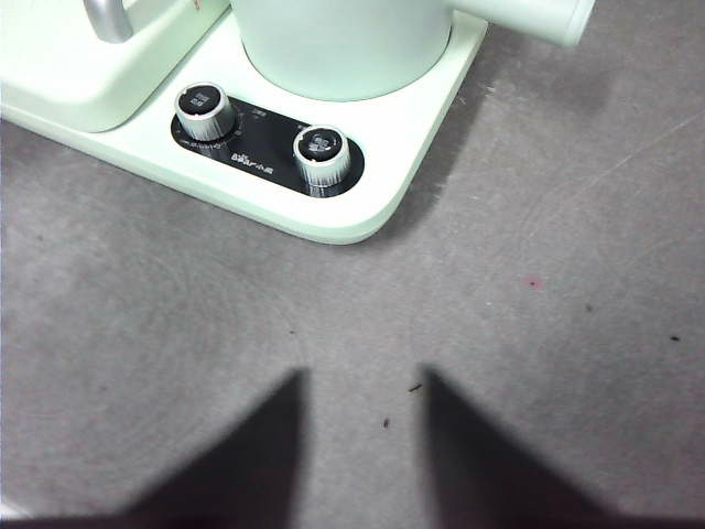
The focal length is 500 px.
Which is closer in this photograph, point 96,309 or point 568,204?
point 96,309

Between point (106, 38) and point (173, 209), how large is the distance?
118 mm

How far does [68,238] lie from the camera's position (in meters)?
0.360

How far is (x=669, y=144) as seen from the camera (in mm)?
379

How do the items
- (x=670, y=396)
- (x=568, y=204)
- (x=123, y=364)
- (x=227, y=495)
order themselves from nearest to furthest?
(x=227, y=495) → (x=670, y=396) → (x=123, y=364) → (x=568, y=204)

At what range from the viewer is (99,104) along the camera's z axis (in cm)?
31.3

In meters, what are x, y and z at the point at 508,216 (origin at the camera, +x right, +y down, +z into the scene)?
(0.105, -0.033, 0.355)

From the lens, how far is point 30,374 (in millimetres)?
314

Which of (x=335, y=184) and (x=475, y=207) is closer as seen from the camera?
(x=335, y=184)

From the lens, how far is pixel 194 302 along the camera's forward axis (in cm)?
33.3

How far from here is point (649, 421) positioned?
28.8cm

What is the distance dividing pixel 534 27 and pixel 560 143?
0.388ft

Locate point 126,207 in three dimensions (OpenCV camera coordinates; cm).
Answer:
(-17.5, -4.1, 37.0)

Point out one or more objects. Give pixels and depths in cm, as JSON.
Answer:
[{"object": "knobs", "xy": [320, 154], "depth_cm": 29.4}]

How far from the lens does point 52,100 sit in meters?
0.311

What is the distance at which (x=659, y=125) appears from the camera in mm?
388

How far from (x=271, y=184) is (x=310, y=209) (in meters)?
0.031

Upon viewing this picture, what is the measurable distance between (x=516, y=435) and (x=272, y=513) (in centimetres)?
22.3
